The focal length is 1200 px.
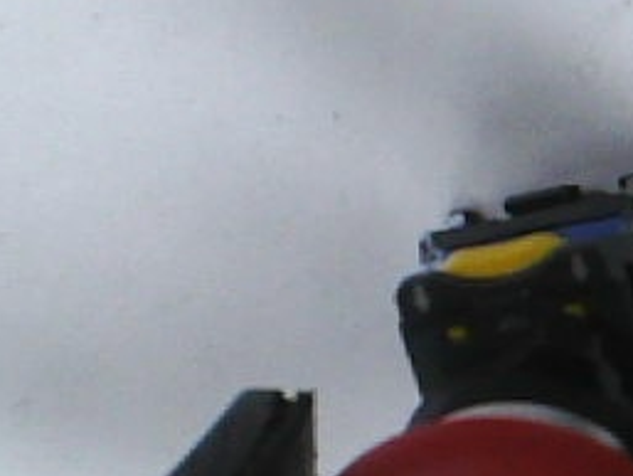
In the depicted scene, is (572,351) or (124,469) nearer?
(572,351)

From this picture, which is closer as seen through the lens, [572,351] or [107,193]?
[572,351]

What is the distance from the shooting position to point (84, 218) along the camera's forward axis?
0.179 m

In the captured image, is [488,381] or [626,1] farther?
[626,1]

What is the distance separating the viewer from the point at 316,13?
0.548 ft

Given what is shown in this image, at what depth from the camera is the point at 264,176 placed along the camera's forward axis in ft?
0.573

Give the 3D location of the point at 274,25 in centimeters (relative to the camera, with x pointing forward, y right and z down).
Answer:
(16.8, -0.6, -2.9)

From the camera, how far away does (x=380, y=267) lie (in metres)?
0.177

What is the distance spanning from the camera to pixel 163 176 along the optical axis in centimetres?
17.6

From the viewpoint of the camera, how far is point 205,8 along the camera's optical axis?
0.168 m

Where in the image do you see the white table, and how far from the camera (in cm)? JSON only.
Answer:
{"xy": [1, 151], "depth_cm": 17.7}

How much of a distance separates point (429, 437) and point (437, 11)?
7.8 cm

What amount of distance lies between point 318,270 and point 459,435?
7.6 cm

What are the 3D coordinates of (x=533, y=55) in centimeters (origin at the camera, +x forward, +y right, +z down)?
(16.6, 3.0, -2.5)

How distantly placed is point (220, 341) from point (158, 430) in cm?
1.7

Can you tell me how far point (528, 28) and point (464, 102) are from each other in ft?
0.045

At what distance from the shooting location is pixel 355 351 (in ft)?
0.596

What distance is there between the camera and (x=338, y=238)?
177 mm
